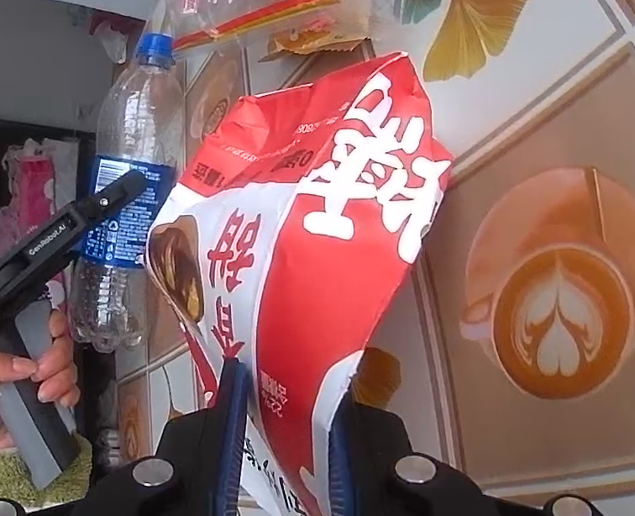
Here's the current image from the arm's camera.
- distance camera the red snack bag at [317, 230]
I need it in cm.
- 11.5 cm
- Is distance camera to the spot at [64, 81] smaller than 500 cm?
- yes
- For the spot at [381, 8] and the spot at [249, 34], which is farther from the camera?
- the spot at [249, 34]
